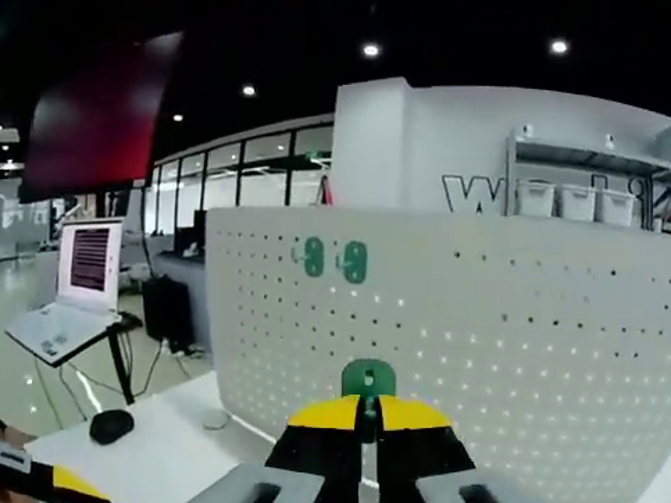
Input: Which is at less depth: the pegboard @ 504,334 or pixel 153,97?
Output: The pegboard @ 504,334
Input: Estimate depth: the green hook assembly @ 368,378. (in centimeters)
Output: 12.1cm
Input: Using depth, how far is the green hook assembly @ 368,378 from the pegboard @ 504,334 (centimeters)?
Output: 17.7cm
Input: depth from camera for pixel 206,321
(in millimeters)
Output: 2235mm
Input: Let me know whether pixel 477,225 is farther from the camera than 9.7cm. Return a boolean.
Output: True
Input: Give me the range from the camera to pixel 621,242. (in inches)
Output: 6.5in
